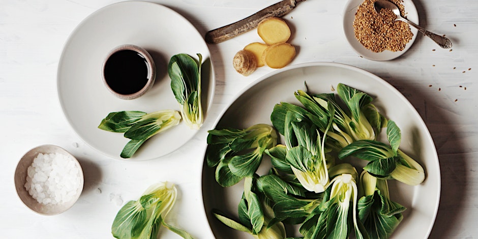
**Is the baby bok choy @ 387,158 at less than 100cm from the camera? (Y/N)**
Y

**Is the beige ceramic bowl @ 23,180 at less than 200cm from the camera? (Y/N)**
Y

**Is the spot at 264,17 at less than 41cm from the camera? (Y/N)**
N

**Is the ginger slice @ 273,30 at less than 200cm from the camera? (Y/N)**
Y

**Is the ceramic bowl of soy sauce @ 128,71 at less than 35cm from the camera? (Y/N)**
N

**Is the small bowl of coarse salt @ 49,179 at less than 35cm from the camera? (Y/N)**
N

